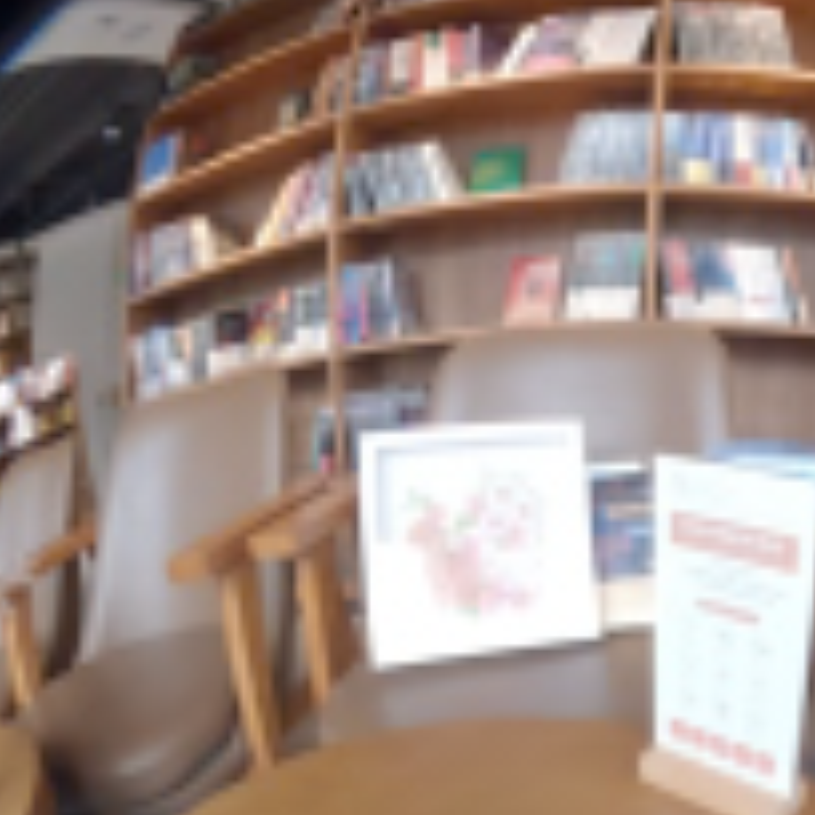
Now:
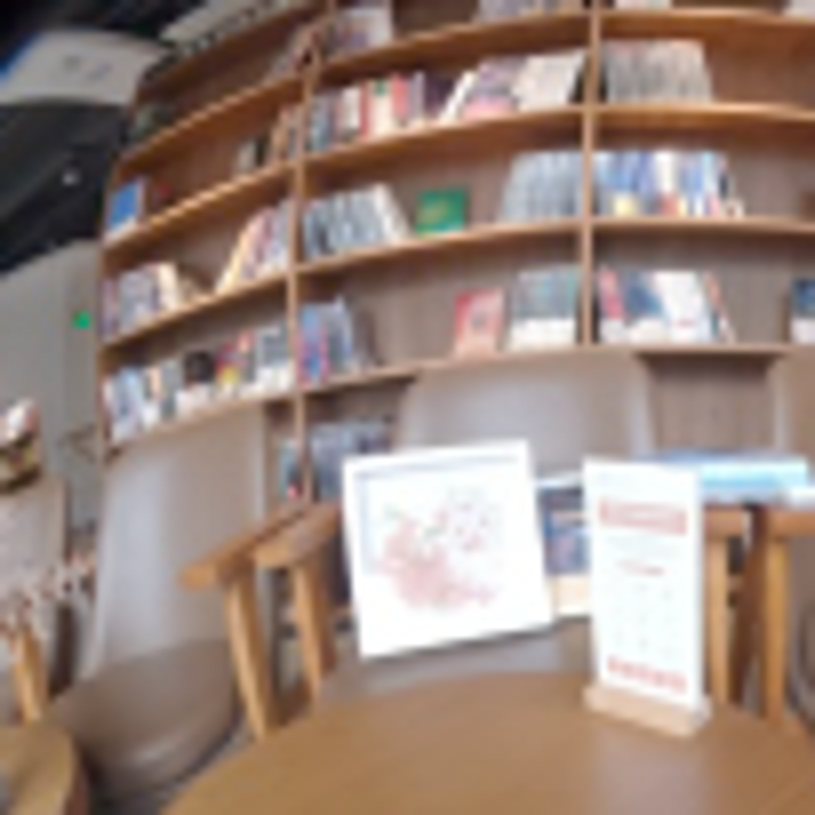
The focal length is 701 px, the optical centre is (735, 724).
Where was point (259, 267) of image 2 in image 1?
[299, 223]
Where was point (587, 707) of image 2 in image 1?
[644, 780]
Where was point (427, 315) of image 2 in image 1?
[478, 279]
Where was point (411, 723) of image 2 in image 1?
[415, 783]
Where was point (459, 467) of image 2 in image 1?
[498, 448]
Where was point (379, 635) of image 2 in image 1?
[396, 641]
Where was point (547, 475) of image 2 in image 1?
[601, 461]
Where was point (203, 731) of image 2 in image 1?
[196, 739]
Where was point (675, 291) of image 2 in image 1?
[748, 266]
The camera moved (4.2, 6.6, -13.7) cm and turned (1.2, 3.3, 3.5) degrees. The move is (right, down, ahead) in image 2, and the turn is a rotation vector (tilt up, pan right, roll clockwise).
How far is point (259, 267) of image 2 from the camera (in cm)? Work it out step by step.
Same point in image 1: (299, 223)
Lens distortion: too large to triangulate
Estimated depth: about 129.5 cm
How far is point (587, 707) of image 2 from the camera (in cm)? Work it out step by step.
Same point in image 1: (644, 780)
Lens distortion: small
Corrected for the turn = (644, 780) rotated by (-1.2, -3.3, -3.5) degrees = (606, 802)
Disparity in y = 802 - 707 = 95 px
Pixels from centre = 802 - 724 = 78 px
Depth = (focal length * move down - pixels from centre * move ahead) / disparity = (701 * 6.6 - 78 * (-13.7)) / 95 = (4626.6 - (-1068.6)) / 95 = 5695.2 / 95 = 59.9 cm
